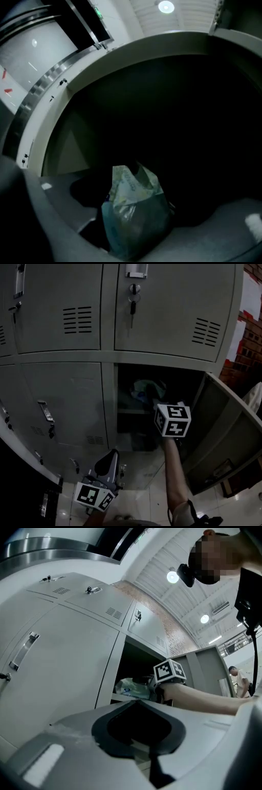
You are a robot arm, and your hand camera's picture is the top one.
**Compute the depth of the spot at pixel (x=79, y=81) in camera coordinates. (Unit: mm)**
117 mm.

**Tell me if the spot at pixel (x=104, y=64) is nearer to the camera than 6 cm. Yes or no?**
No.

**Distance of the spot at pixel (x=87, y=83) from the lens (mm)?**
116 mm.

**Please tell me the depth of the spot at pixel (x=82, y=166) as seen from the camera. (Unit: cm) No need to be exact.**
17 cm.

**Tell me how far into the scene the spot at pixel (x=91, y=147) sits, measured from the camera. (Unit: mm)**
190 mm.

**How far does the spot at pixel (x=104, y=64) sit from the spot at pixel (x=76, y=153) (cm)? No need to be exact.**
18 cm.

